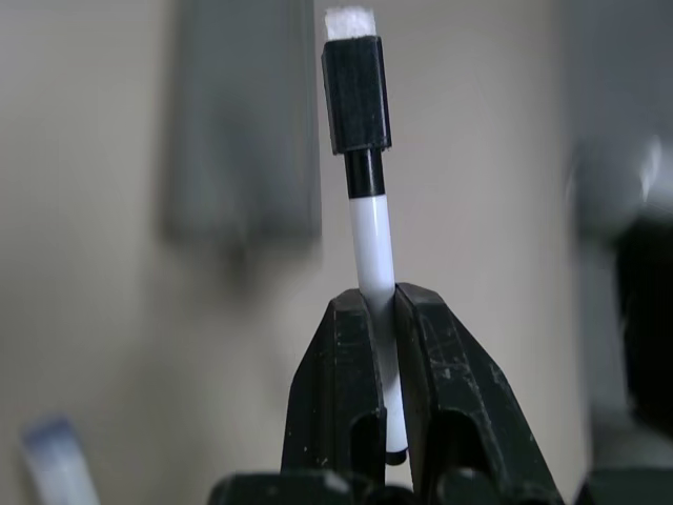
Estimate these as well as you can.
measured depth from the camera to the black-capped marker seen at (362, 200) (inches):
3.6
